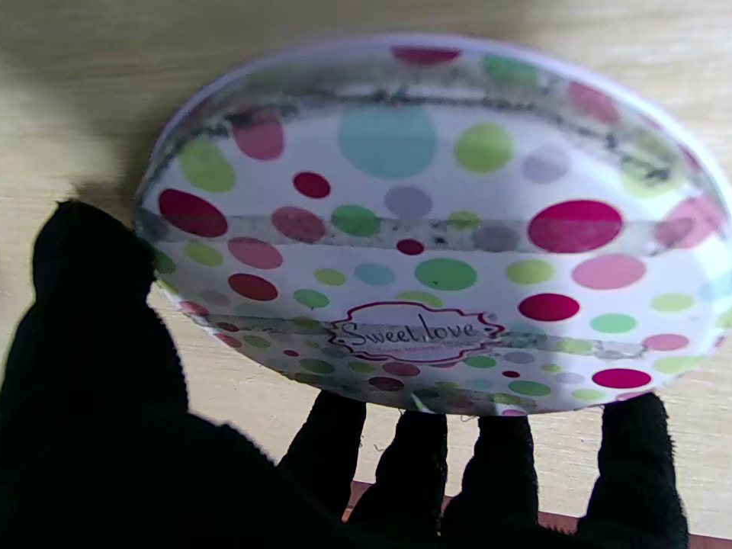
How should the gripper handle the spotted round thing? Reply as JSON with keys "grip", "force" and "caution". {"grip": "hold by opposite edges of the rim", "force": "light to moderate", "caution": "glossy surface may slip, and squeezing hard could dent it"}
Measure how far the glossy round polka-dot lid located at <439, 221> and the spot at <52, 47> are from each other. about 68 millimeters
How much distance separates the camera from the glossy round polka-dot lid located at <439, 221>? about 65 millimeters
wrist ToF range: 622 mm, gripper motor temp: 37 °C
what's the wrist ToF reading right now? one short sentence The wrist ToF range reads 622 mm.
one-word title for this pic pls Polka-dots
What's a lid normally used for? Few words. Covering and closing a container
